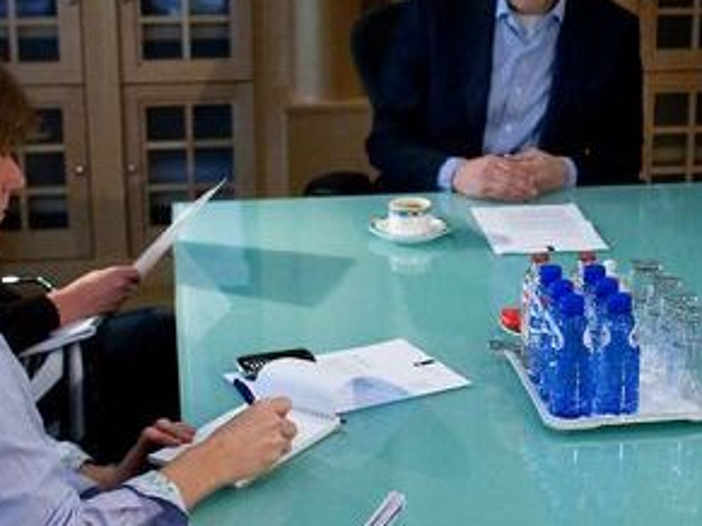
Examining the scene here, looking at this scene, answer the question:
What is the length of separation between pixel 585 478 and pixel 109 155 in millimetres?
3120

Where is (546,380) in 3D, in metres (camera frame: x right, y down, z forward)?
(0.26, 0.15, 2.20)

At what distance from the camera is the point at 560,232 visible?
3030 mm

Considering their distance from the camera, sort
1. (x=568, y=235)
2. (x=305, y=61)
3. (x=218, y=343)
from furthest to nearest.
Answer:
(x=305, y=61) > (x=568, y=235) > (x=218, y=343)

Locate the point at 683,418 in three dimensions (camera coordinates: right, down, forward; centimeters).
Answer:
(44, 20, 216)

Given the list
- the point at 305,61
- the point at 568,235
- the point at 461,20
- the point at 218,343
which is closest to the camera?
the point at 218,343

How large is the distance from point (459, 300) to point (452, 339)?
0.18m

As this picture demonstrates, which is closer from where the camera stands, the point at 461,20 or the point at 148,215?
the point at 461,20

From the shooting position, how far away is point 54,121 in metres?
4.90

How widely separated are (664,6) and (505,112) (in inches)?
52.3

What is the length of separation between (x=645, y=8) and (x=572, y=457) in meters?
3.02

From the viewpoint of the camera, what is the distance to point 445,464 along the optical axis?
6.78ft

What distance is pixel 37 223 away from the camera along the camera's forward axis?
497 cm

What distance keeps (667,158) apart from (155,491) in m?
3.42

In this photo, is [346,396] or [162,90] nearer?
[346,396]

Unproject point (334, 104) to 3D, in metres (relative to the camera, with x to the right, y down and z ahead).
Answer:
(-0.05, -0.45, 4.77)

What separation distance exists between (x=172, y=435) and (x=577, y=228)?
1133mm

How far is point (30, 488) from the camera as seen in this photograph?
6.13ft

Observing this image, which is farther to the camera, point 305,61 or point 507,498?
point 305,61

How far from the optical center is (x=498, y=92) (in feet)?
12.3

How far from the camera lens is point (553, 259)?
2.86 metres

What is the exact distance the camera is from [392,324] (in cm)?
257

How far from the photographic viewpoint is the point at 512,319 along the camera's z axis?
2507 mm
